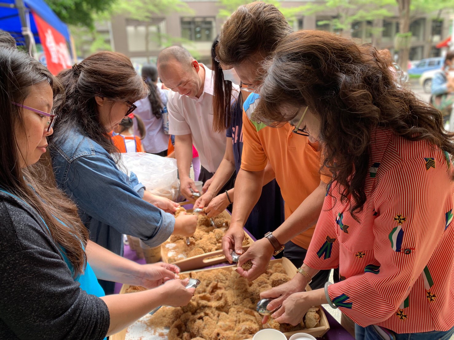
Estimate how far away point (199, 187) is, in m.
2.44
